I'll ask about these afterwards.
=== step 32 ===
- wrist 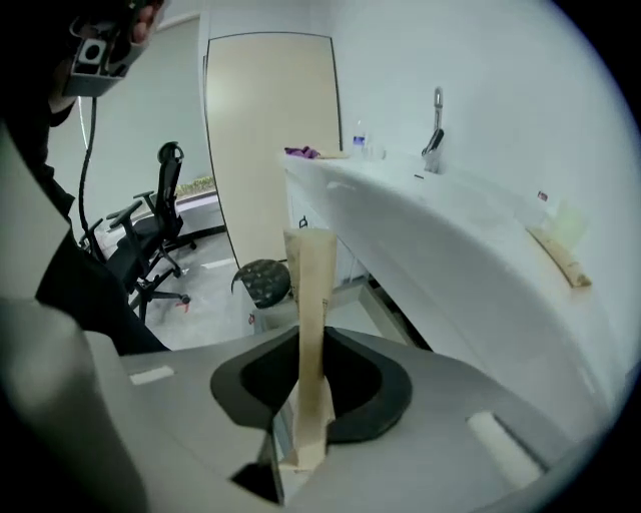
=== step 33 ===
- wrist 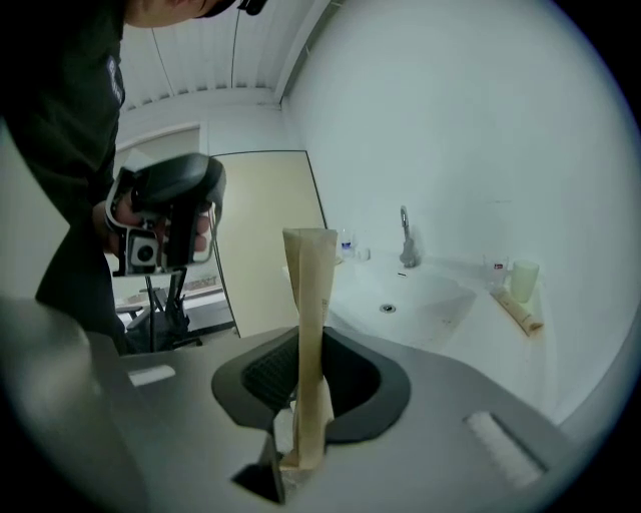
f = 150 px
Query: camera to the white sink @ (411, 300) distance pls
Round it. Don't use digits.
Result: Forty-eight centimetres.
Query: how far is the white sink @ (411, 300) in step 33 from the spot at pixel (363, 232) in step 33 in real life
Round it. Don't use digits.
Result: Fifty-four centimetres.
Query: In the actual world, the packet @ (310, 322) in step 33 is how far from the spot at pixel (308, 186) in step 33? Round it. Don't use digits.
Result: One hundred thirty-eight centimetres.
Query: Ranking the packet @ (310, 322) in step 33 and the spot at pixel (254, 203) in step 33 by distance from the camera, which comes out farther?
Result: The spot at pixel (254, 203) in step 33.
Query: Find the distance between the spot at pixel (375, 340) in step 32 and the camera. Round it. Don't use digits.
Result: Eight centimetres.
